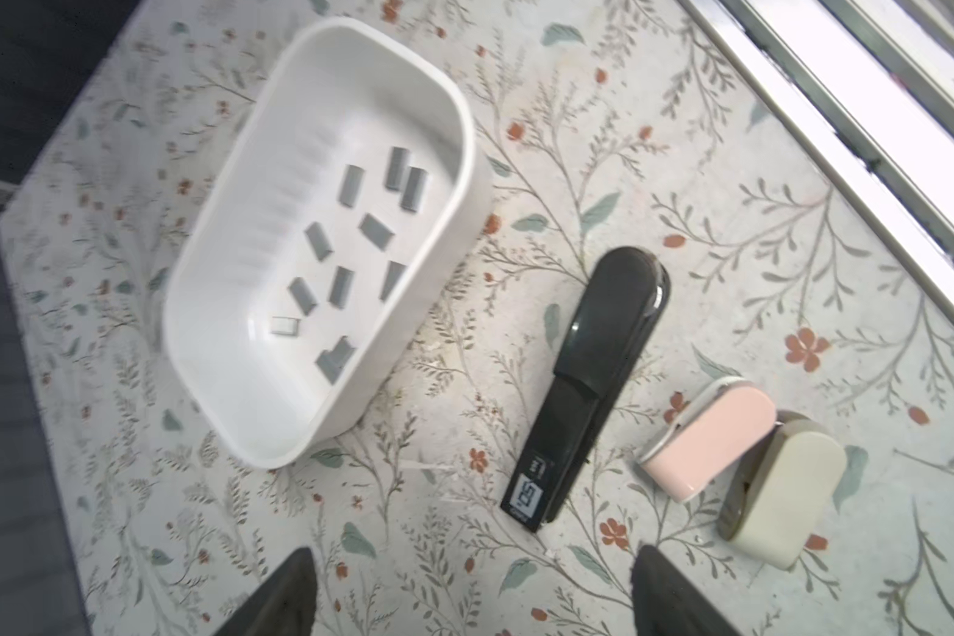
After mirroring the image horizontally, which of the two has the smaller x coordinate, the staples near (374, 229) or the long glossy black plastic stapler near (595, 375)?
a) the staples
b) the long glossy black plastic stapler
b
Passing an item from the spot of the long glossy black plastic stapler near (595, 375) to the spot of the staples near (374, 229), which image direction does it move: left or right?
a) left
b) right
a
